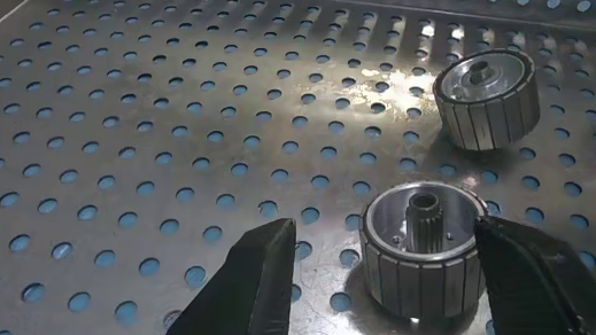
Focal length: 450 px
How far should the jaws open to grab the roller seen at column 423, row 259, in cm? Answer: 3.0 cm
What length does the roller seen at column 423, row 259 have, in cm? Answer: 4.3 cm
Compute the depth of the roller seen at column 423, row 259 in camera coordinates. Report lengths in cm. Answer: 11.2 cm
